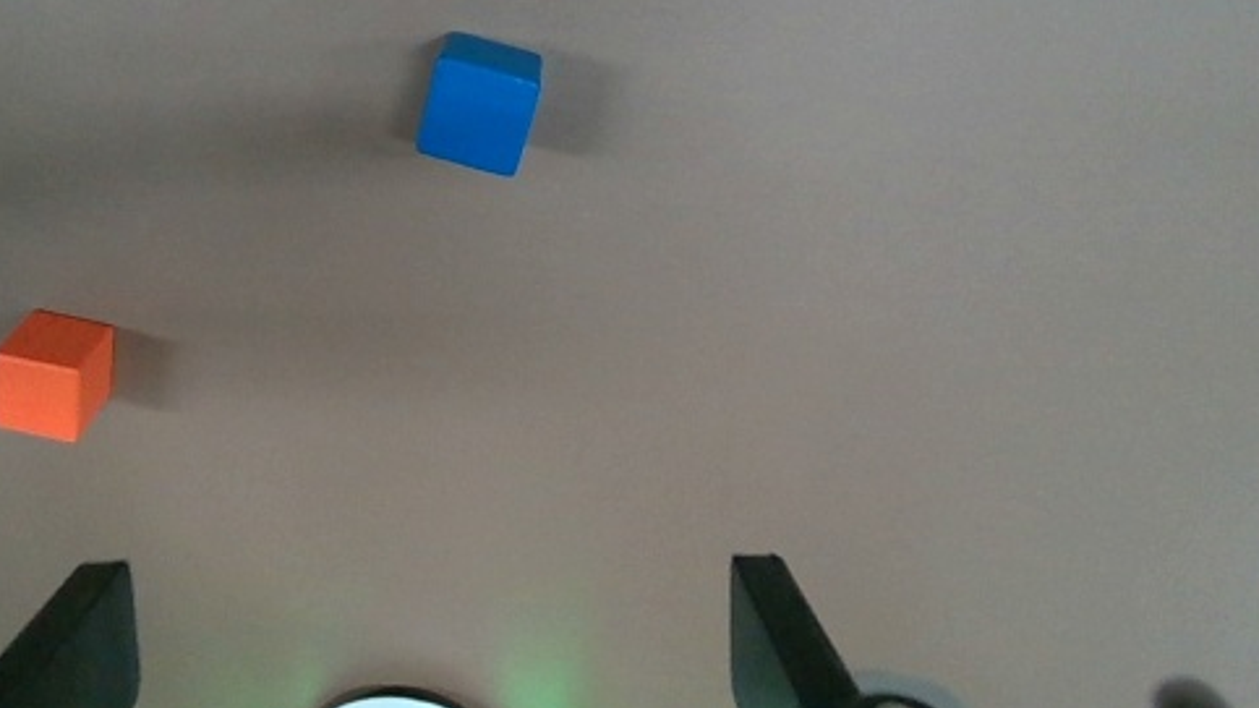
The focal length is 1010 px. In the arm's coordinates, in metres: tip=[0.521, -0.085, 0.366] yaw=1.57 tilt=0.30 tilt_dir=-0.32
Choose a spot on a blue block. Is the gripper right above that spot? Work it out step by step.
Blue block: pixel (484, 84)
Going straight down, the gripper lands at: (538, 36)
Error right in the picture: about -0.023 m
Error up in the picture: about -0.012 m
Picture right, in the arm's axes = (cos(yaw), sin(yaw)) = (cos(1.57), sin(1.57)) = (0.001, 1.000)
Picture up, in the arm's axes = (-sin(yaw), cos(yaw)) = (-1.000, 0.001)
Move = error right * picture right + error up * picture up = -0.023 * (0.001, 1.000) + (-0.012) * (-1.000, 0.001) = (0.012, -0.023) m
New position = tip + move = (0.521, -0.085) + (0.012, -0.023) = (0.533, -0.108) m
Length of the move = sqrt(0.012^2 + (-0.023)^2) = 0.026 m
Lined up (within 0.02 m)? 0.026 >= 0.02, so no
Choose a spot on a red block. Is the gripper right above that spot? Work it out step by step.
Red block: pixel (56, 364)
Going straight down, the gripper lands at: (538, 36)
Error right in the picture: about -0.261 m
Error up in the picture: about -0.171 m
Picture right, in the arm's axes = (cos(yaw), sin(yaw)) = (cos(1.57), sin(1.57)) = (0.001, 1.000)
Picture up, in the arm's axes = (-sin(yaw), cos(yaw)) = (-1.000, 0.001)
Move = error right * picture right + error up * picture up = -0.261 * (0.001, 1.000) + (-0.171) * (-1.000, 0.001) = (0.171, -0.261) m
New position = tip + move = (0.521, -0.085) + (0.171, -0.261) = (0.692, -0.346) m
Length of the move = sqrt(0.171^2 + (-0.261)^2) = 0.312 m
Lined up (within 0.02 m)? 0.312 >= 0.02, so no
